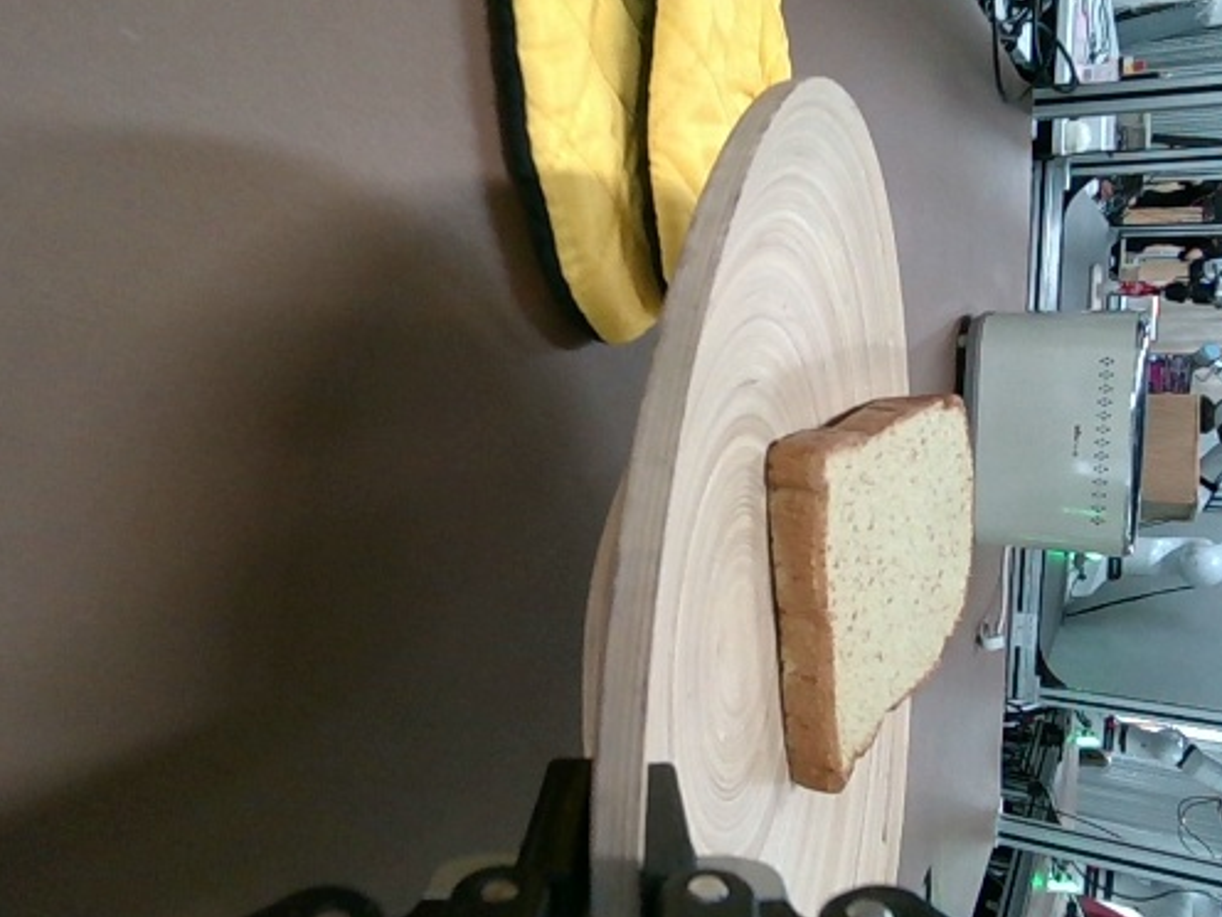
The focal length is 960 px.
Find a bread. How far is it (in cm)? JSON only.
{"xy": [873, 489], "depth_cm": 25.8}
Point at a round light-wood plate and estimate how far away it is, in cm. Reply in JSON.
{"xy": [779, 341], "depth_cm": 23.0}
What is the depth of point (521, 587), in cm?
31.4
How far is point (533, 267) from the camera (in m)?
0.310
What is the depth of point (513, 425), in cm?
30.5
